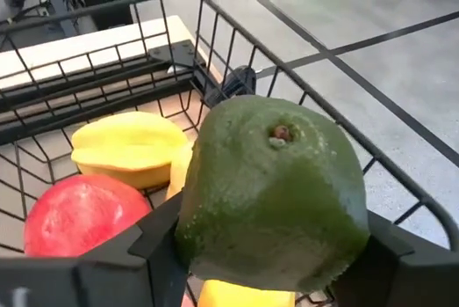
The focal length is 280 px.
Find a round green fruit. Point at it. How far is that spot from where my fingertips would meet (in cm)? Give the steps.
Where the fingertips would meet: pixel (252, 207), depth ≈ 10.9 cm
Round green fruit: pixel (270, 193), depth ≈ 6.6 cm
Forward = object depth − fingertip depth = 6.6 − 10.9 = -4.3 cm
Right of the fingertips ≈ 0.0 cm
Down from the fingertips ≈ -1.0 cm
Total distance = √(forward² + right² + down²) = √((-4.3)² + 0.0² + (-1.0)²) = 4.4 cm
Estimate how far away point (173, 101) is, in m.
0.36
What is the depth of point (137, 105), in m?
0.35
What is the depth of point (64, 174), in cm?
28.4
